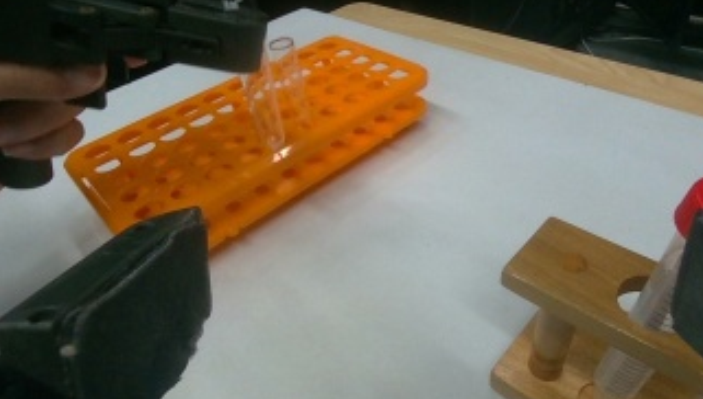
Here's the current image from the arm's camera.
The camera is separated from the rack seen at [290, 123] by 13 inches.
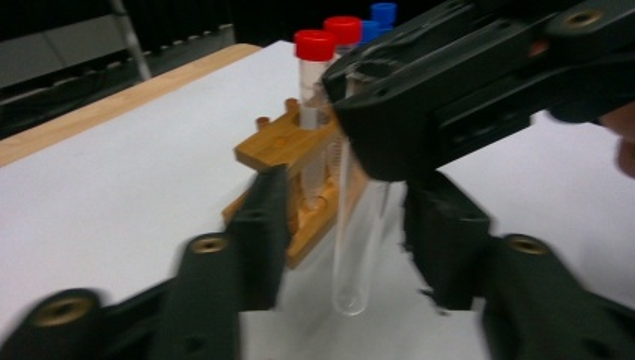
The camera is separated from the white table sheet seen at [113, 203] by 10 inches.
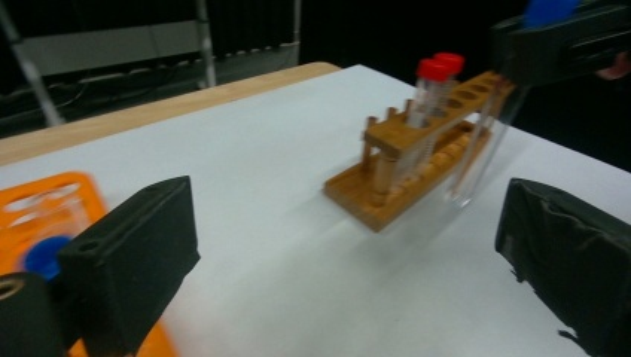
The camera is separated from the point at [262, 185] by 12 inches.
